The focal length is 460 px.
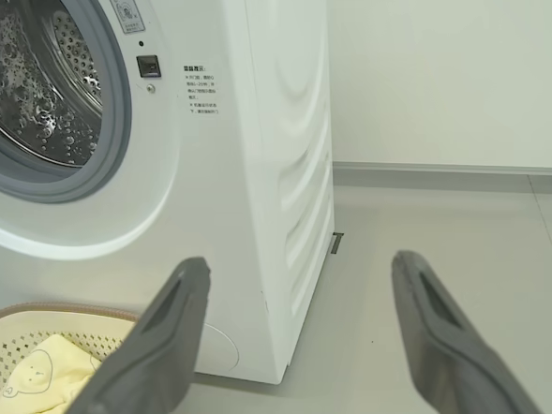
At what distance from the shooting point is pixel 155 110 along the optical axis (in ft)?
1.605

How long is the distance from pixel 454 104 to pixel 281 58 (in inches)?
24.04

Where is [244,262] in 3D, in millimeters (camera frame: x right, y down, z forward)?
(-36, 65, 542)

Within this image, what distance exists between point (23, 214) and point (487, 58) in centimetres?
90.0

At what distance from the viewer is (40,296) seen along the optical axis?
2.265 feet

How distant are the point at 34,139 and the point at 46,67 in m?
0.135

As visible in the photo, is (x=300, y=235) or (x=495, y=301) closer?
(x=300, y=235)

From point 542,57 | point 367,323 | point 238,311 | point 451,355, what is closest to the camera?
point 451,355

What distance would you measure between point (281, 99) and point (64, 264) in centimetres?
36.3

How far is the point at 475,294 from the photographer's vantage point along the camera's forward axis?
801 mm

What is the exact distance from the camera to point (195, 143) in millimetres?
475

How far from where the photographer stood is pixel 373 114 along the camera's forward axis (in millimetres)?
1071

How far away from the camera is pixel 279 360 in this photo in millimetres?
636

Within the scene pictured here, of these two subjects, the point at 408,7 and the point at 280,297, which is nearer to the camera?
the point at 280,297

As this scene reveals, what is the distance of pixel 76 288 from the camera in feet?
2.158

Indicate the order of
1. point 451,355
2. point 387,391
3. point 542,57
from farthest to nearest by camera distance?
1. point 542,57
2. point 387,391
3. point 451,355

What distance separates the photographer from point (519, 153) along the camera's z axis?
1033 mm

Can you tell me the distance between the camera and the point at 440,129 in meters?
1.051

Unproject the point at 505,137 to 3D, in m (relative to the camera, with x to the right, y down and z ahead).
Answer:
(0.517, -0.157, 1.021)

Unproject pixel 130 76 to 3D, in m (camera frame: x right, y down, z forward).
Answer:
(-0.145, -0.132, 0.479)

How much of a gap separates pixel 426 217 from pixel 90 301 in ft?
2.334

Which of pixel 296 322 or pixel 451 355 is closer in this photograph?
pixel 451 355

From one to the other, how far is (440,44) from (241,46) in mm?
674
